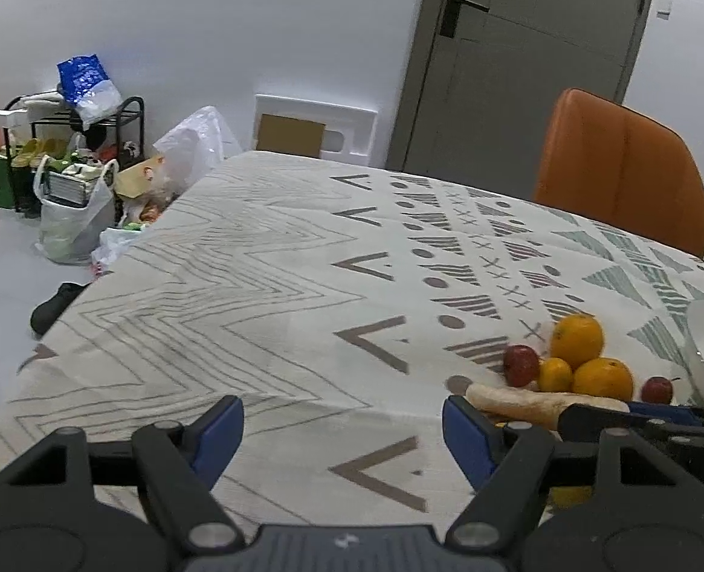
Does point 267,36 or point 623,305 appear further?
point 267,36

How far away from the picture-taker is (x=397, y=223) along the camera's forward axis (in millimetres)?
399

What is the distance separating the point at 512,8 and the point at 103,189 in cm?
160.6

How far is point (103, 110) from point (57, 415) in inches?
64.88

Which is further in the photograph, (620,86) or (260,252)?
(620,86)

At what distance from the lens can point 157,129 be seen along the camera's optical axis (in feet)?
5.397

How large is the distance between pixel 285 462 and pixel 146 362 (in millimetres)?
91

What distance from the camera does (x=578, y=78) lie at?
1469 mm

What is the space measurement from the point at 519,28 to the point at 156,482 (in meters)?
1.780

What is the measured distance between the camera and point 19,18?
4.289 feet

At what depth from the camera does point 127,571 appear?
0.046 m

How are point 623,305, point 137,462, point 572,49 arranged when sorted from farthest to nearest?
point 572,49, point 623,305, point 137,462

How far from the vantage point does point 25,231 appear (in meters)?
1.523

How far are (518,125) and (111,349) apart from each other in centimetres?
172.4

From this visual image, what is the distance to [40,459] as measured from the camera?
0.235ft

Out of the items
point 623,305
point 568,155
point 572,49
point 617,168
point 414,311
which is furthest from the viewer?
point 572,49

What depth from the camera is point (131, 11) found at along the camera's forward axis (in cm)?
136.5

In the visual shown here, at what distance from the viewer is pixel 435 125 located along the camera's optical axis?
5.334 feet

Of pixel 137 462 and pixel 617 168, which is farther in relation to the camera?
pixel 617 168

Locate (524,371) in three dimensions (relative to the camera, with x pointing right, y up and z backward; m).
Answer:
(0.102, -0.050, -0.248)

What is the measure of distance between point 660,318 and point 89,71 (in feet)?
6.214

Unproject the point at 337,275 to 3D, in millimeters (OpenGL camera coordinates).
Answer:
(-10, 8, -314)

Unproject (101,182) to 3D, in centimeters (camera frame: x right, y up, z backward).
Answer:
(-86.2, 36.2, -135.0)
